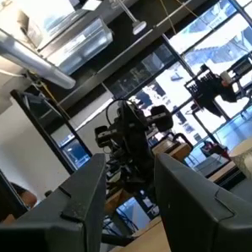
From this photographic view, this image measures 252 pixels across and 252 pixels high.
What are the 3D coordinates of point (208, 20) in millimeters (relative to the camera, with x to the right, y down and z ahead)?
(1269, -1626, 4304)

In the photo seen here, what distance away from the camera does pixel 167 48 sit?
4.38 metres

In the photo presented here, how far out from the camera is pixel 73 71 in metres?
4.06

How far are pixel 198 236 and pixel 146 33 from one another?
450.4 cm

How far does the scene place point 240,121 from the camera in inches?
158.05

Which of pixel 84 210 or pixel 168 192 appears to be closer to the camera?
pixel 84 210

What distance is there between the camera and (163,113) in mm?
656

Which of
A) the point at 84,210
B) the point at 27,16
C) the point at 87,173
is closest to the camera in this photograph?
the point at 84,210

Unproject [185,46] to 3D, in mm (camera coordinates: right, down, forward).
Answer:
(922, -1229, 4328)

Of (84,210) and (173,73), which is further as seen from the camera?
(173,73)

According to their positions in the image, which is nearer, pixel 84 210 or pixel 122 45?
pixel 84 210

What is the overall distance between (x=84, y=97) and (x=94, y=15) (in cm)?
128.7

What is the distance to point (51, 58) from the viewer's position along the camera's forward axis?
12.024ft

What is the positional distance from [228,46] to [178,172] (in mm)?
4636

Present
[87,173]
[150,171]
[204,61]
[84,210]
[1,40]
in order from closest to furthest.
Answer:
[84,210] → [87,173] → [150,171] → [1,40] → [204,61]

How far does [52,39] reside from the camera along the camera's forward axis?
3.47 m

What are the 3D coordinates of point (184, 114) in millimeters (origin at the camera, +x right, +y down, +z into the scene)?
(861, -168, 4117)

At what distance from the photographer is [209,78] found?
12.748ft

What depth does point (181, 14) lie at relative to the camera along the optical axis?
430.5 centimetres

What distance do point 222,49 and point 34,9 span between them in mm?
2860

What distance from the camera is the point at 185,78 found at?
435.7 centimetres

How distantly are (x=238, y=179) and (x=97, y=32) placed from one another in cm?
342.5

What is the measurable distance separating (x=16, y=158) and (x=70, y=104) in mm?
1168
